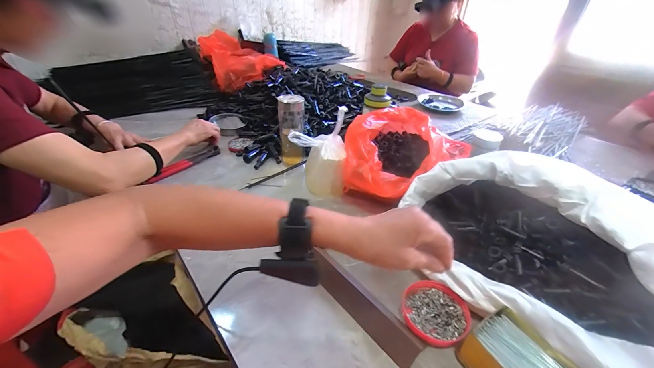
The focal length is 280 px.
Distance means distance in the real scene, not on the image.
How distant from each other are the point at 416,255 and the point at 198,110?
3.385ft

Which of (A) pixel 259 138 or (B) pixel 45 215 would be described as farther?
(A) pixel 259 138

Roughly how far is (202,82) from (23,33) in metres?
0.582

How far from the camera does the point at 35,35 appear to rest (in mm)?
589

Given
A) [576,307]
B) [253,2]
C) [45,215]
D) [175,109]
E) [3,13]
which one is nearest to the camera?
[45,215]

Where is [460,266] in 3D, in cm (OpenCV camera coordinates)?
(20.1, 12.4, 42.1)

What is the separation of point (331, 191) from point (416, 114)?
12.47 inches

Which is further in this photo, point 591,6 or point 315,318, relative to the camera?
point 591,6

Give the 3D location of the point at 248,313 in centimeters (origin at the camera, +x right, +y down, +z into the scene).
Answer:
(-11.6, 19.1, 41.2)

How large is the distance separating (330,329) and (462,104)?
41.75 inches

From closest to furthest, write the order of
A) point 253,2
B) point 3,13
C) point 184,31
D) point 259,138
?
point 3,13
point 259,138
point 184,31
point 253,2

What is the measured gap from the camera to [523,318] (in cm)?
35.3

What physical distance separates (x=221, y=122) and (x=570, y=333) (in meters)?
0.988

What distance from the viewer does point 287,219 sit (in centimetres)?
30.7

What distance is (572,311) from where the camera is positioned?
1.139ft

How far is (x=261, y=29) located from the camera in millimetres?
1558

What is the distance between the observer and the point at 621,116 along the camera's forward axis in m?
0.960

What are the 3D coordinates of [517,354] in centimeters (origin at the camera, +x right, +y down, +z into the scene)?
(23.0, 20.7, 33.8)

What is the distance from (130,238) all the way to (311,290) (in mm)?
278

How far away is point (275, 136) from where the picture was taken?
81.2 centimetres

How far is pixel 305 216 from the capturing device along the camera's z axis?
31.0cm

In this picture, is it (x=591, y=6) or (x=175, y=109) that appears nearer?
(x=175, y=109)

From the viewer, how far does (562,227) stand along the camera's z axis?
16.39 inches
